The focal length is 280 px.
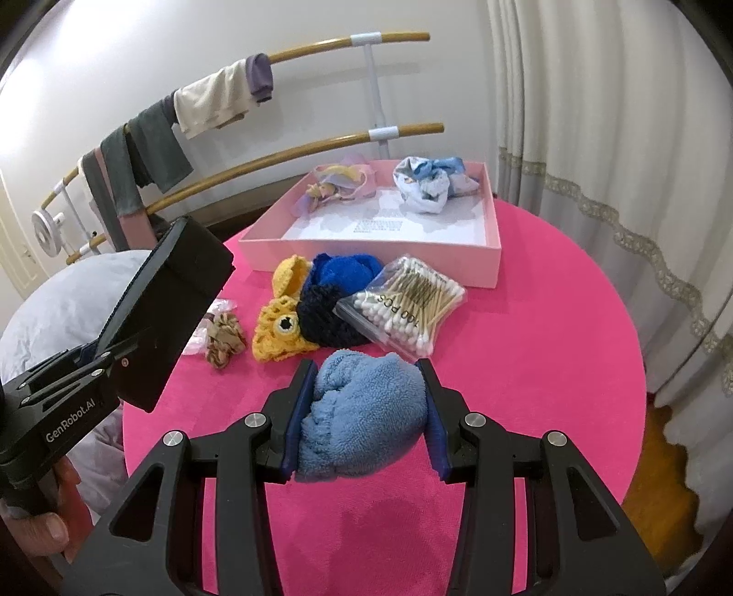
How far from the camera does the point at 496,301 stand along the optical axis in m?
0.252

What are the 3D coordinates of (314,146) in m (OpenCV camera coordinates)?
(-0.222, -0.682, 1.146)

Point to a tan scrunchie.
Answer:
(225, 339)

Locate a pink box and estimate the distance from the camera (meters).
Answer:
[380,257], 0.278 meters

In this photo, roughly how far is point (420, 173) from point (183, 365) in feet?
1.199

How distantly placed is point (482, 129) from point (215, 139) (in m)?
1.675

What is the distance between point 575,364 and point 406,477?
0.167 metres

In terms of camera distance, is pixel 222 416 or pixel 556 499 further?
pixel 222 416

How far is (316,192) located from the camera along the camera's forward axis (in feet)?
1.368

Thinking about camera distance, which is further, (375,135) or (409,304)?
(375,135)

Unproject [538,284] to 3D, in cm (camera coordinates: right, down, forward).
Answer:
(18.5, -1.2, 25.8)

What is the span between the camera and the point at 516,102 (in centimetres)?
104.3

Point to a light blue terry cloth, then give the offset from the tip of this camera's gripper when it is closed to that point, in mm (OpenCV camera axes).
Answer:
(367, 413), offset (0, -1, -48)

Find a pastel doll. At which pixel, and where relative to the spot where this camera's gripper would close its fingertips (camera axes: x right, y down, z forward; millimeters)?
[335,188], offset (-44, -197, 272)

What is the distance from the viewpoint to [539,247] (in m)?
0.299

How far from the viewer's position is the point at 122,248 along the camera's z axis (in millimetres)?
1228

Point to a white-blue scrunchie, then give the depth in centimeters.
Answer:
[431, 184], 34.0 centimeters

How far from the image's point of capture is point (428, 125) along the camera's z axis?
1.144 metres

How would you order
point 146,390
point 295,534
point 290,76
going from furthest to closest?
point 290,76
point 295,534
point 146,390

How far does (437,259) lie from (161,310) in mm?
229

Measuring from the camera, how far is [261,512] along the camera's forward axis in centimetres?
4.6

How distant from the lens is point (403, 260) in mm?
259
